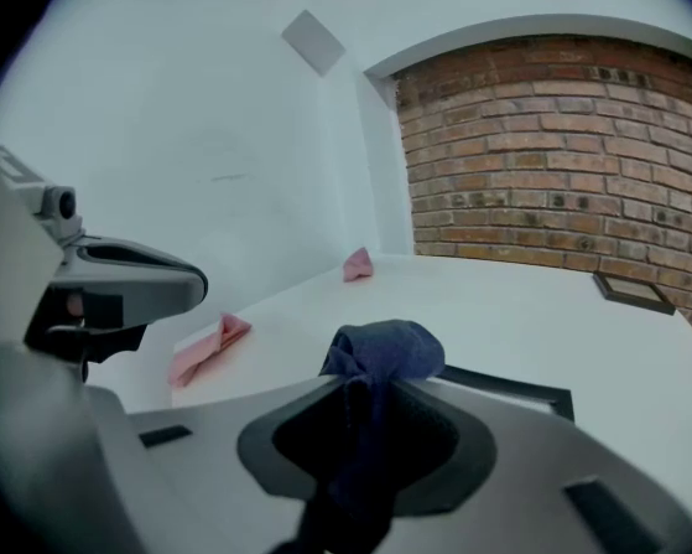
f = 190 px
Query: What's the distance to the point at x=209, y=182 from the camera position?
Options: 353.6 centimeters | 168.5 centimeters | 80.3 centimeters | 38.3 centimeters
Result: 38.3 centimeters
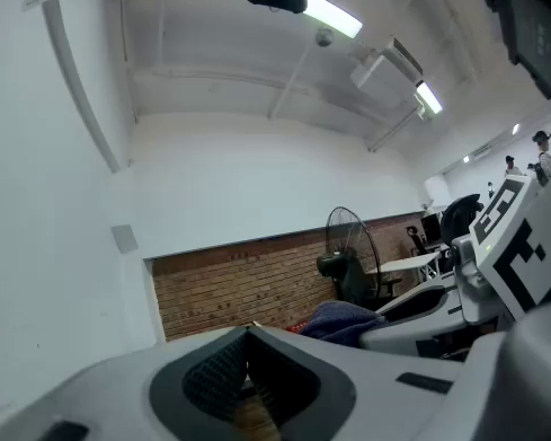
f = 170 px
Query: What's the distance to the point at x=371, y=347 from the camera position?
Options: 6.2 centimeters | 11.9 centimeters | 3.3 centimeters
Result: 11.9 centimeters
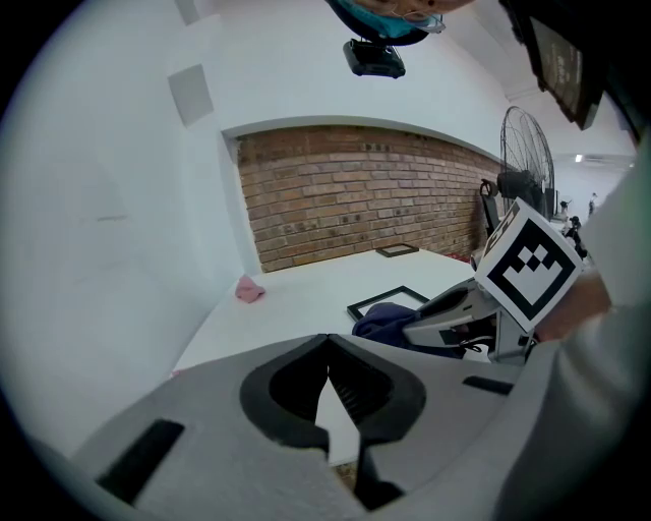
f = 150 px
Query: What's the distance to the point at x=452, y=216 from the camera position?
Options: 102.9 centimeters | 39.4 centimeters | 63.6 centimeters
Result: 102.9 centimeters
